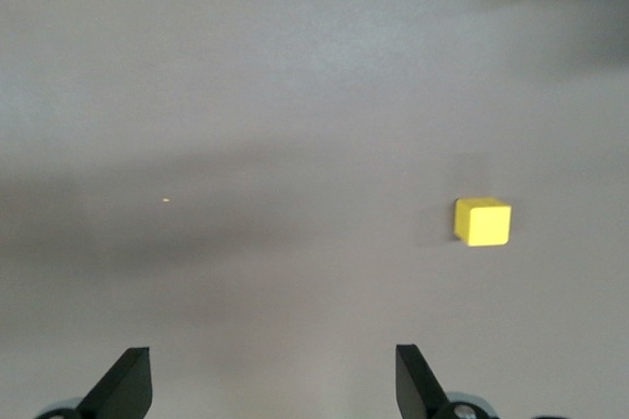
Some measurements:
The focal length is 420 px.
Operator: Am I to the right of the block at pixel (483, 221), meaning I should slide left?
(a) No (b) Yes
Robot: (a)
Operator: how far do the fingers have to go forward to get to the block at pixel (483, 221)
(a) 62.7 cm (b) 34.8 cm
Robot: (b)
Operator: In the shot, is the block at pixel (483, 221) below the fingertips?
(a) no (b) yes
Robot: (a)
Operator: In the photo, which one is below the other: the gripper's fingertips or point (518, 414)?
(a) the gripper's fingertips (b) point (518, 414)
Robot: (b)
